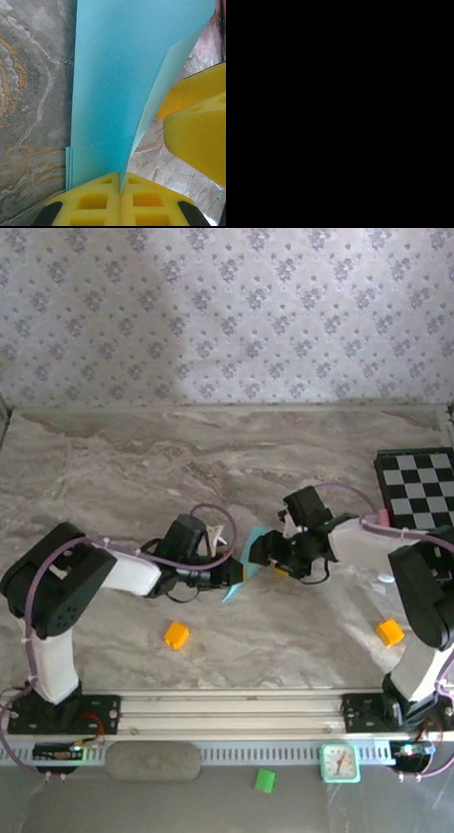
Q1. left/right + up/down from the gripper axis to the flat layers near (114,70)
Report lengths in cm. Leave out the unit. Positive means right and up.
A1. (-0.3, 5.0)

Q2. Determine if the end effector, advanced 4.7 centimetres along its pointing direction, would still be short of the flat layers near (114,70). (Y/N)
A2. N

